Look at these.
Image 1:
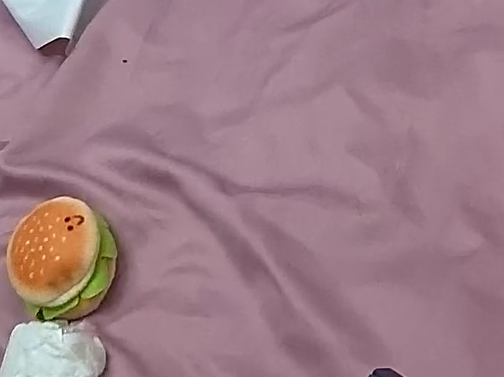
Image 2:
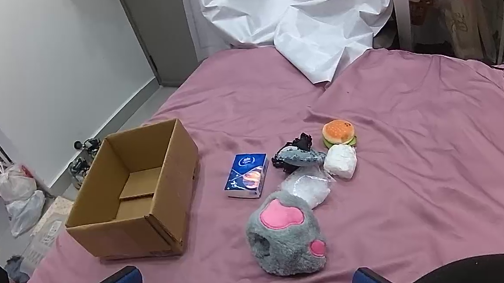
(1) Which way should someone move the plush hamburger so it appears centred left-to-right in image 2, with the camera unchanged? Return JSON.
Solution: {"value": "left"}
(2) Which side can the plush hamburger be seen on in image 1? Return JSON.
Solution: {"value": "left"}
